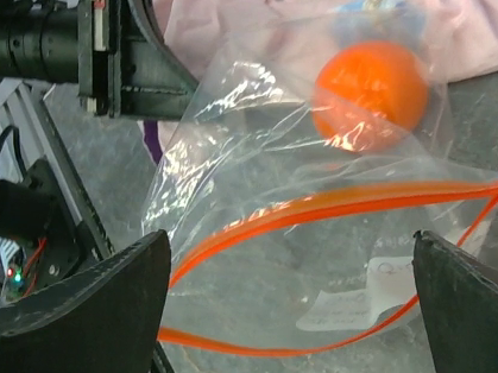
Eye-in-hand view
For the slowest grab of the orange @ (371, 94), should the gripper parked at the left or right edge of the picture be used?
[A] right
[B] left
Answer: [B] left
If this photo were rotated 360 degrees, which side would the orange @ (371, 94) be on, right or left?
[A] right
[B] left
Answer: [A] right
